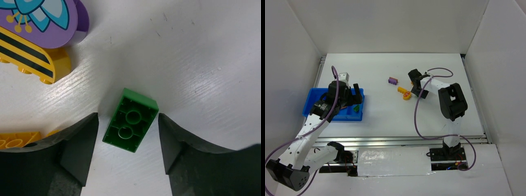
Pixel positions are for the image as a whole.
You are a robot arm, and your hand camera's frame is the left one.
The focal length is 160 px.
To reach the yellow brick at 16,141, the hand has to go left.
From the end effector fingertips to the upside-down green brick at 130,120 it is 15 mm.
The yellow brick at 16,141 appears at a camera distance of 148 mm.
